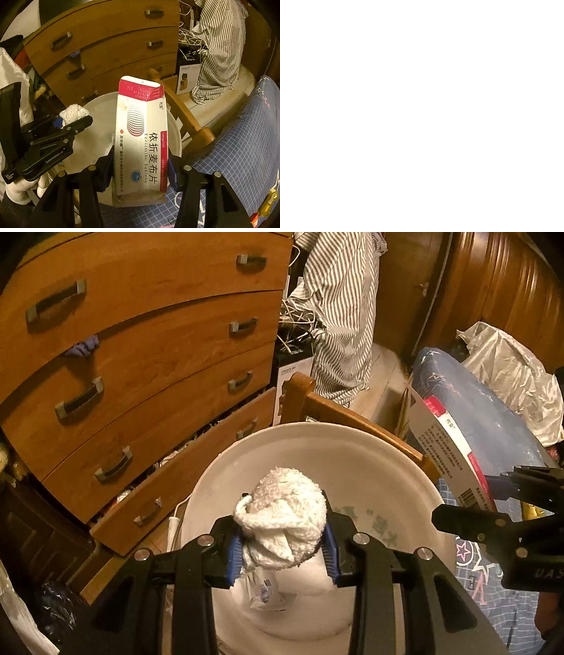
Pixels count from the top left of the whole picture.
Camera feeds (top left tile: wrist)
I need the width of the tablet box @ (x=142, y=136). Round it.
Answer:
~5 centimetres
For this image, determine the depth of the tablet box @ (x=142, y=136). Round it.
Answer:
~10 centimetres
